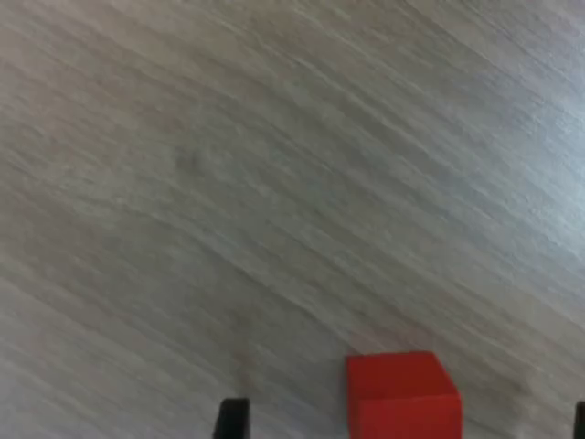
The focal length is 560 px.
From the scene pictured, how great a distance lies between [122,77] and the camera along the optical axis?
144 mm

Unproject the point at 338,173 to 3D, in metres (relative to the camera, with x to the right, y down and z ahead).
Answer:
(0.013, -0.013, 0.150)

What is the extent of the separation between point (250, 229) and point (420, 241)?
0.154 ft

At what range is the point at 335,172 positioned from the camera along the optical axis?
0.150 meters

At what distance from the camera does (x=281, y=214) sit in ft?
0.497

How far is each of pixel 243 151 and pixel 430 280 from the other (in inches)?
2.48

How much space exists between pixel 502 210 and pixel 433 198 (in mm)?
19

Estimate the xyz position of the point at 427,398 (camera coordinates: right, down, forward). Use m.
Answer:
(0.033, 0.043, 0.136)

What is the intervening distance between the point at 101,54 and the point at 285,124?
0.050 metres

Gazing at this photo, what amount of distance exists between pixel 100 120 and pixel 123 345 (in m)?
0.062

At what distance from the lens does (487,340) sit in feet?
0.527

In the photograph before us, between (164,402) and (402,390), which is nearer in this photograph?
(402,390)

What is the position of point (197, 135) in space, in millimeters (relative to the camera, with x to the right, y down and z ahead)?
(-25, -22, 147)

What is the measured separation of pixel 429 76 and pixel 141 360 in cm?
11.1

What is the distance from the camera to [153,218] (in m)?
0.151

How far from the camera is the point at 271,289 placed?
6.13 inches

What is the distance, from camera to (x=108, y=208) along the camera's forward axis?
0.150 m

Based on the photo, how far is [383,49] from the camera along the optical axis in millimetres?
144

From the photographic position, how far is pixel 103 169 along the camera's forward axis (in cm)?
14.8
